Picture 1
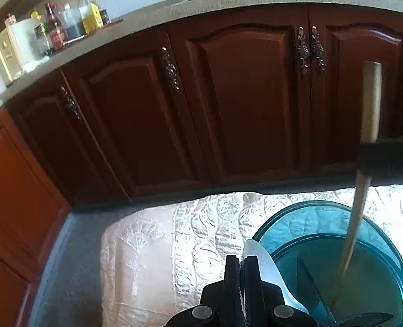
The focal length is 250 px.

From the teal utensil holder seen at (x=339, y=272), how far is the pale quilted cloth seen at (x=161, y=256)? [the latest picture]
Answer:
The distance is about 19.1 cm.
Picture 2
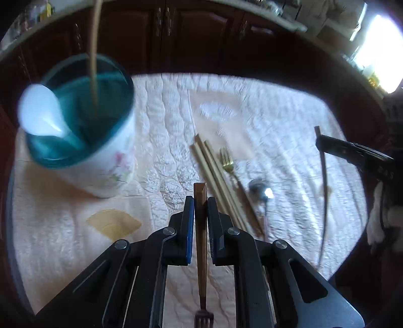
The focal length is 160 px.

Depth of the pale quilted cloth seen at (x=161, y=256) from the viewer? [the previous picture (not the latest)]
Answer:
It's about 26.7 cm away.
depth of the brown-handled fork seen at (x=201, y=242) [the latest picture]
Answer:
Around 11.0 cm.
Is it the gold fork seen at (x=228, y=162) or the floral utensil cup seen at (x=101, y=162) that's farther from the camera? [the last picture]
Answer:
The gold fork, it's more distant.
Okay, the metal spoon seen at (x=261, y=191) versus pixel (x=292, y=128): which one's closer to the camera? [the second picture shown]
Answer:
The closer one is the metal spoon seen at (x=261, y=191).
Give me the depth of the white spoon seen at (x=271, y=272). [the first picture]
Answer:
It's 9.8 cm away.
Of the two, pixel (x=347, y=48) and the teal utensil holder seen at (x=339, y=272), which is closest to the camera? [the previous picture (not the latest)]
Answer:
The teal utensil holder seen at (x=339, y=272), it seems.
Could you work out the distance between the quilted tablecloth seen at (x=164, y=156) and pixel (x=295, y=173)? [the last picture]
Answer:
I'd say 23.8 cm.
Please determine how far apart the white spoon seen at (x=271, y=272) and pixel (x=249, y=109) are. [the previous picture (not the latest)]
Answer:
I'd say 74.5 cm.
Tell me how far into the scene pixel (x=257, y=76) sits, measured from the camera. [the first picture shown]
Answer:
Maybe 72.2 cm.
